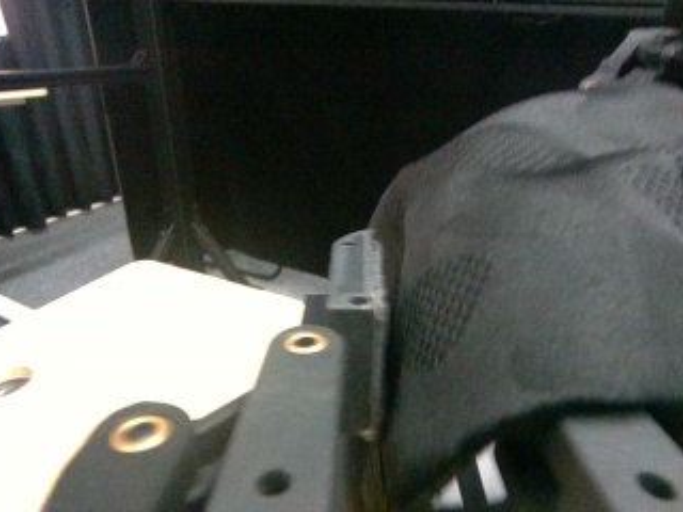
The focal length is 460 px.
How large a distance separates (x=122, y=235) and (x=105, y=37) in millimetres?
1093

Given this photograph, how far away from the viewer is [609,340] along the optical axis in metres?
0.060

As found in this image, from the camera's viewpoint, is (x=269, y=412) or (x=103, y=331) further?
(x=103, y=331)

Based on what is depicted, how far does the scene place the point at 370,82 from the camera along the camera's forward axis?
111.6 cm

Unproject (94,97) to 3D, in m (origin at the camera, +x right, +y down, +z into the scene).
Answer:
(-1.173, -0.758, 2.235)

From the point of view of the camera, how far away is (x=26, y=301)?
5.465 feet

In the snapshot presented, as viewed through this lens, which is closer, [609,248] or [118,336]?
[609,248]

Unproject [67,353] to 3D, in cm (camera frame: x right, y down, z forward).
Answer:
(-27.8, 9.9, 47.7)

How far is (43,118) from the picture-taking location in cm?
205.2

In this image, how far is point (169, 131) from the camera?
937mm

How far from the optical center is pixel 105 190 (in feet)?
7.917

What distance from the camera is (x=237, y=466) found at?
52 mm

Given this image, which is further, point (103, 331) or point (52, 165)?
point (52, 165)

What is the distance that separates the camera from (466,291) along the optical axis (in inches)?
2.90

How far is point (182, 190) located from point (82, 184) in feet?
5.239

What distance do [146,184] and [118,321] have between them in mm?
1118

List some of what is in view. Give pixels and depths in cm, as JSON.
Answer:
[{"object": "fabric", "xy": [564, 265], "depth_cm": 6.7}]

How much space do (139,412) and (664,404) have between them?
0.230 feet
